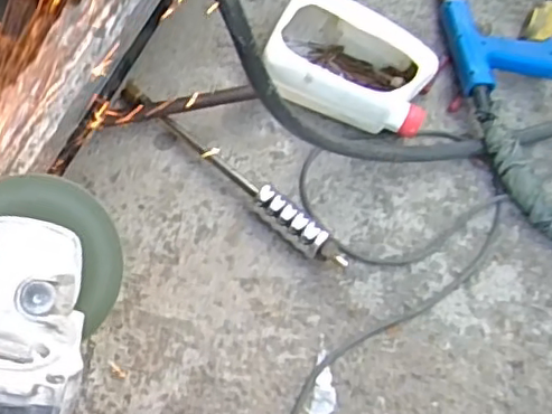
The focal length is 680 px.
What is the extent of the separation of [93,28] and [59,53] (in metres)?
0.040

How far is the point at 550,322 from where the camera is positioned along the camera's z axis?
0.924 m

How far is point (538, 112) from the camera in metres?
1.050

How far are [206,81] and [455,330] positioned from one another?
0.473 meters

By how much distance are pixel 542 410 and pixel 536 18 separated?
574 mm

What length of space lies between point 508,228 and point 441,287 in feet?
0.450

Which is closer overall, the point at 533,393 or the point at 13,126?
the point at 13,126

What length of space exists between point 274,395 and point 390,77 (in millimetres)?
469

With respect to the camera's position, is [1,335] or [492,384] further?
[492,384]

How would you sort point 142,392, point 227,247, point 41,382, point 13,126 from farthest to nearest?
point 227,247, point 142,392, point 13,126, point 41,382

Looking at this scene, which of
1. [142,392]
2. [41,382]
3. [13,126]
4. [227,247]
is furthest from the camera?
[227,247]

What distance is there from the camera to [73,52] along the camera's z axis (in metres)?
0.412

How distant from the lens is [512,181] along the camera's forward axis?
3.166ft

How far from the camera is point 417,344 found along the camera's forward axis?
0.876 metres

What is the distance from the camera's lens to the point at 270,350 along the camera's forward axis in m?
0.845

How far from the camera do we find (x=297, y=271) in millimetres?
890

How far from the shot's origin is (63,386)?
0.293 m

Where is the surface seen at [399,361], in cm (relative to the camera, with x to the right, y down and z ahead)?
(14.7, 18.6, 86.7)

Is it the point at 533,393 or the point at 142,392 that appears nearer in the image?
the point at 142,392

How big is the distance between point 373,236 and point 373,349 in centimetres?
14.7

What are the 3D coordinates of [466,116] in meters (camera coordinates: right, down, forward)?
(0.274, -0.133, 1.012)

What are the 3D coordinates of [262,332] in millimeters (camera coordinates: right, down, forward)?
(-18, 152, 852)

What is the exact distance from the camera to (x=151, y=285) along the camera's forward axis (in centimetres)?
85.1
